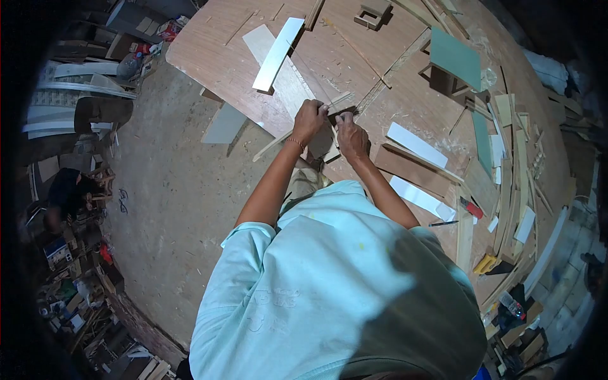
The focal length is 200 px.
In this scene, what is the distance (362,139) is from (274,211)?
255mm

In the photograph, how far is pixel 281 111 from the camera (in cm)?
48.8

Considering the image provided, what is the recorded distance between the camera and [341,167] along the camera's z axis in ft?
1.68

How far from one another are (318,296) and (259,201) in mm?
204

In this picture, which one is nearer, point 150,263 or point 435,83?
point 435,83

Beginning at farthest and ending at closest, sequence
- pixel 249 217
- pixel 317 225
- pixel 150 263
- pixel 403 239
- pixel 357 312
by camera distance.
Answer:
pixel 150 263 > pixel 249 217 > pixel 317 225 > pixel 403 239 > pixel 357 312

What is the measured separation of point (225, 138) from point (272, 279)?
1.36 m

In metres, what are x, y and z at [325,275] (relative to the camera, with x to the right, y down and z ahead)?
(0.013, 0.093, 0.217)

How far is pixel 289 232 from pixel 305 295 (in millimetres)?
99

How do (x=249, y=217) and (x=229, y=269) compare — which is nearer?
(x=229, y=269)

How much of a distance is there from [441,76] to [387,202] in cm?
45.0

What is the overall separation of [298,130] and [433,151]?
0.38 metres

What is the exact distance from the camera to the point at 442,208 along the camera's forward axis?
51.0 centimetres

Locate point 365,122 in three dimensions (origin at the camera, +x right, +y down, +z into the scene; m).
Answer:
(0.135, -0.197, 0.481)

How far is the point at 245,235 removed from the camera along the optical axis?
273 millimetres

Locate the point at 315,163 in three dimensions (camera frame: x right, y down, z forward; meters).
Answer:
(0.002, -0.089, 0.512)

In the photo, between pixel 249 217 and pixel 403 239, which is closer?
pixel 403 239

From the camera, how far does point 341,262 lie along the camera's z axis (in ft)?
0.75

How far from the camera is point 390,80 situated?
1.461ft

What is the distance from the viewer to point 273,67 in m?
0.44

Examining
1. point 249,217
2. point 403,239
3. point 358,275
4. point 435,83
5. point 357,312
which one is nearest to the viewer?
point 357,312

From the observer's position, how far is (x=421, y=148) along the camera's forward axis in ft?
1.52

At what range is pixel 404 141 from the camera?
462 mm
